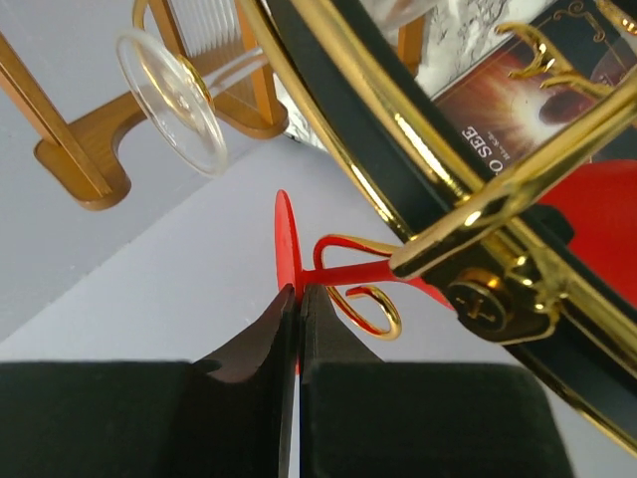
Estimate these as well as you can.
Question: How far does the camera sit from the point at (x=429, y=16)?
Answer: Around 13.3 inches.

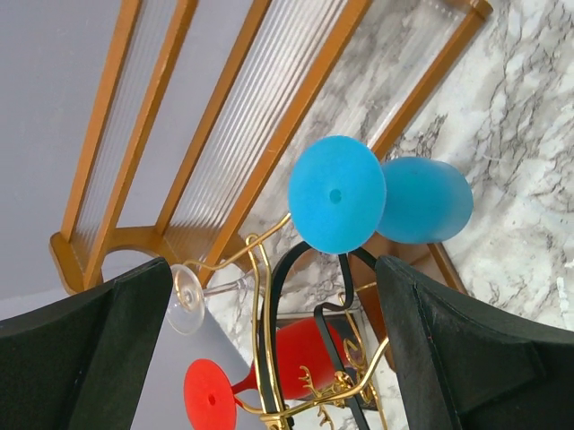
Question: How far does the camera sit from the point at (x=310, y=257)?
Answer: Around 22.2 inches.

